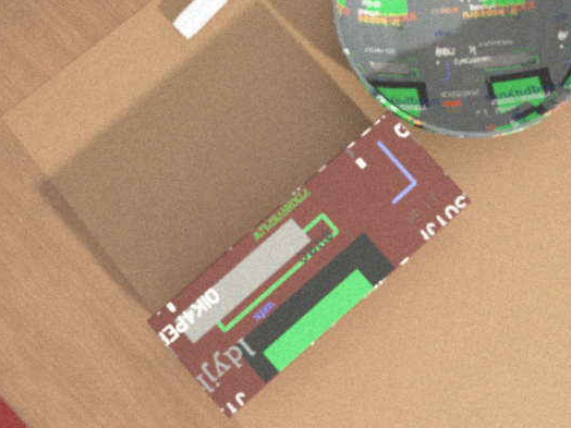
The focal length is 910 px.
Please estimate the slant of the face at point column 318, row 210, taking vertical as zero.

90°

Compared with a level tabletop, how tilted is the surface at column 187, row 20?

2°

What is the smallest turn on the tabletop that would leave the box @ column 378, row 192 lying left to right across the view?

41°

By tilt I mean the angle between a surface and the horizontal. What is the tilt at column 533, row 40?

30°

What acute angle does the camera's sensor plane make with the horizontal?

5°

